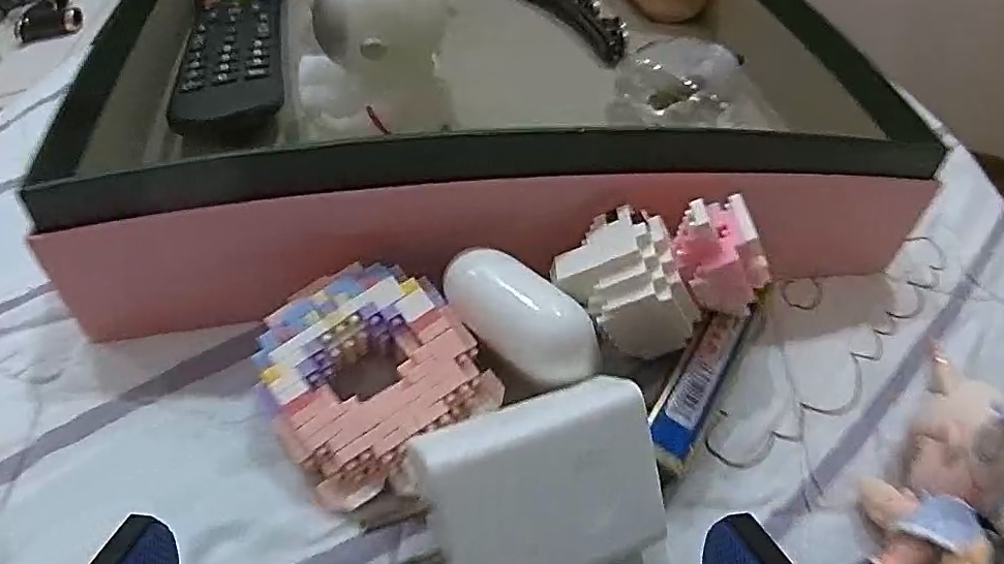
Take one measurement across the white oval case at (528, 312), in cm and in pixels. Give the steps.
Real size ≈ 2.1 cm
Opposite edges: (492, 353), (553, 285)
Size in the image = √((553 − 492)² + (353 − 285)²) = 91 px
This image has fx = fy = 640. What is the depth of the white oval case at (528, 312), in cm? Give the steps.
Distance from the camera = focal length × real size ÷ size in the image = 640 × 2.1 ÷ 91 = 14.8 cm
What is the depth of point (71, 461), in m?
0.150
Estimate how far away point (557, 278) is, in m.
0.154
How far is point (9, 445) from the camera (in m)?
0.151
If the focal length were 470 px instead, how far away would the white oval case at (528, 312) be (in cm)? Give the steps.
Distance from the camera = focal length × real size ÷ size in the image = 470 × 2.1 ÷ 91 = 10.8 cm
